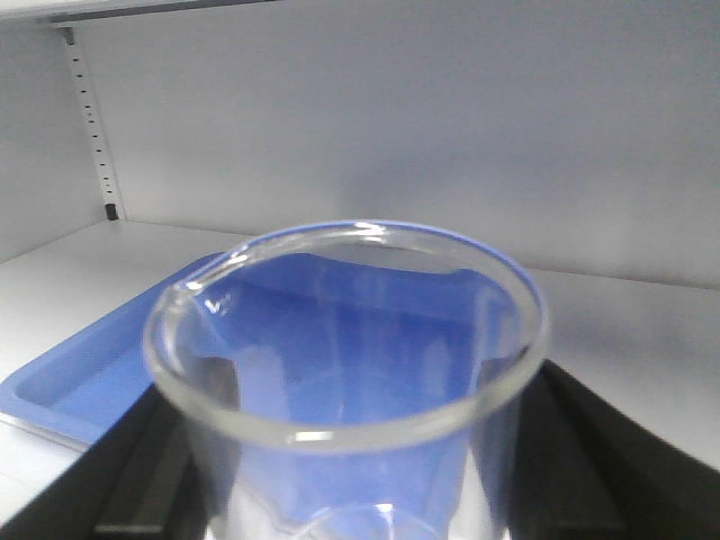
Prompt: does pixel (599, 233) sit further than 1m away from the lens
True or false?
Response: False.

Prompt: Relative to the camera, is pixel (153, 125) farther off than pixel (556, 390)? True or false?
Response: True.

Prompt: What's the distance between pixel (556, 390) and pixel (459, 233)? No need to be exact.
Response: I get 0.49m.

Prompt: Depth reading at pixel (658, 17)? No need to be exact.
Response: 0.44m, roughly.

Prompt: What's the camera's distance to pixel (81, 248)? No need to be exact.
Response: Estimated at 0.71m.

